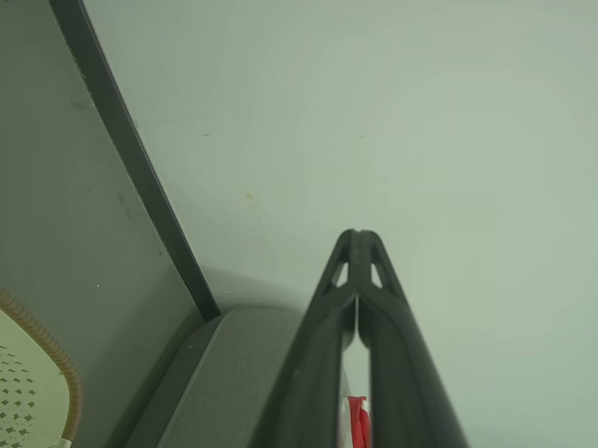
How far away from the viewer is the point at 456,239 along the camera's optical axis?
60.7 cm

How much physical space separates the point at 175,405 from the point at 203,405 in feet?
0.176

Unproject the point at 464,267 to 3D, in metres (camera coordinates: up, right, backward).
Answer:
(-0.085, 0.319, -0.635)

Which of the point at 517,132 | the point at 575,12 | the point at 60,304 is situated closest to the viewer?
the point at 575,12

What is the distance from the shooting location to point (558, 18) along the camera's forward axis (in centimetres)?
39.5

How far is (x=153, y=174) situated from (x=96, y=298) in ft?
0.746

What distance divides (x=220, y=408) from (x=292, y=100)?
52.3 cm

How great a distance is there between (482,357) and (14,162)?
3.012 ft

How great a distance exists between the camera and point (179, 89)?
0.575 meters

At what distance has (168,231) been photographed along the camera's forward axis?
73.9 centimetres

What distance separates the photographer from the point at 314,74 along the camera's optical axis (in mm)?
516

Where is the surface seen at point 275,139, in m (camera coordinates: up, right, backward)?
(0.136, -0.034, -0.585)

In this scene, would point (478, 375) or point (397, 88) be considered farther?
point (478, 375)

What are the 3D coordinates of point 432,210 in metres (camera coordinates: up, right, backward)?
(0.024, 0.234, -0.589)

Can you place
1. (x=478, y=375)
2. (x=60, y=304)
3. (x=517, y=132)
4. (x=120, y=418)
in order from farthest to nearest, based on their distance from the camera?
(x=478, y=375), (x=120, y=418), (x=60, y=304), (x=517, y=132)

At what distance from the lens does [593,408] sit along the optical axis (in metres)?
0.767

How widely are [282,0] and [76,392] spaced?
0.534 meters

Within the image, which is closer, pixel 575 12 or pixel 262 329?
pixel 575 12

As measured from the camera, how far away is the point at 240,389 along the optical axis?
64.1cm

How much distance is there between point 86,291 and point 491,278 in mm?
706

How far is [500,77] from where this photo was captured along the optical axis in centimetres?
45.2

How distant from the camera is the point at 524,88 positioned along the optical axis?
44.8 centimetres

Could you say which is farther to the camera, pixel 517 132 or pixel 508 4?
pixel 517 132
